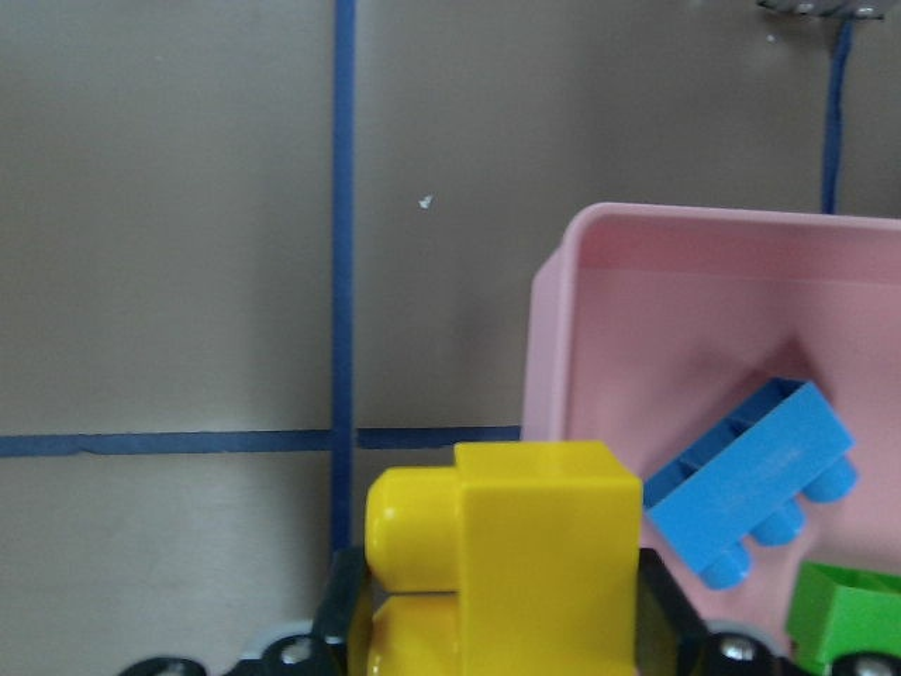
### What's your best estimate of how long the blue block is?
around 9 centimeters

